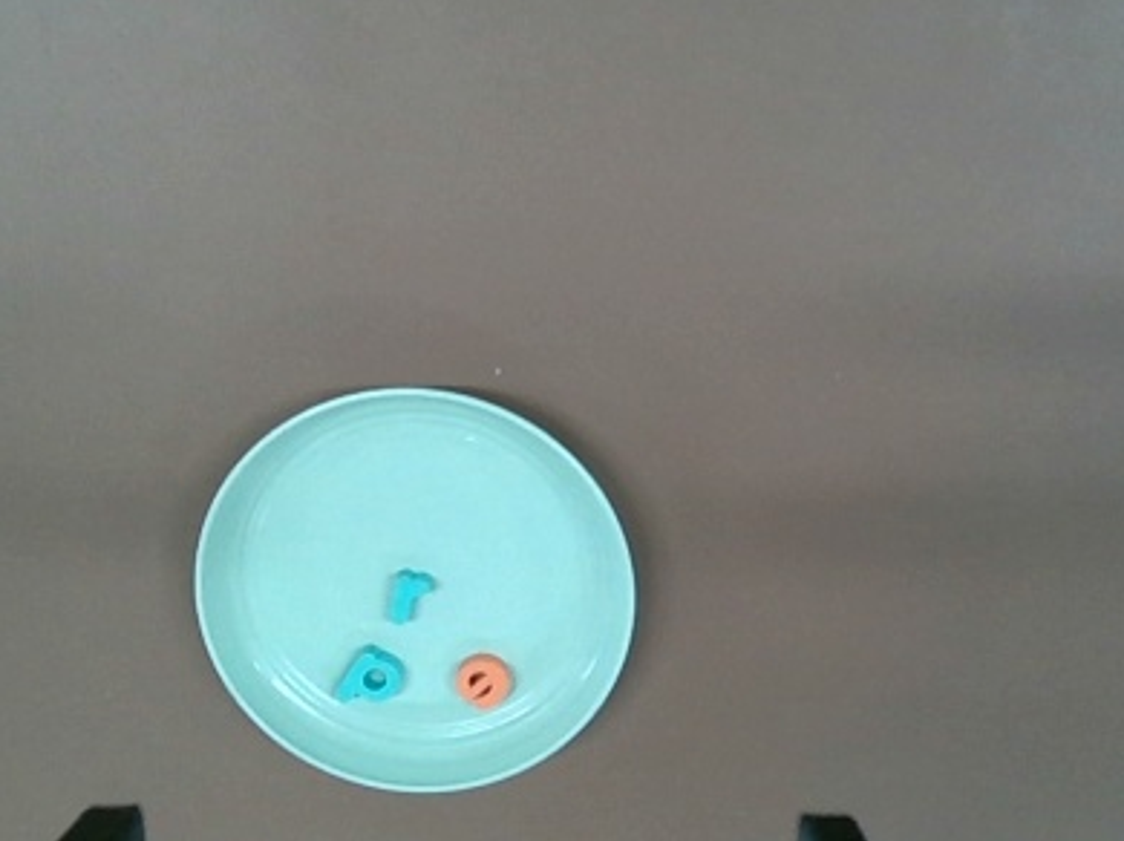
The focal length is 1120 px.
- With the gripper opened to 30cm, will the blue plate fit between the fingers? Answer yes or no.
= Yes
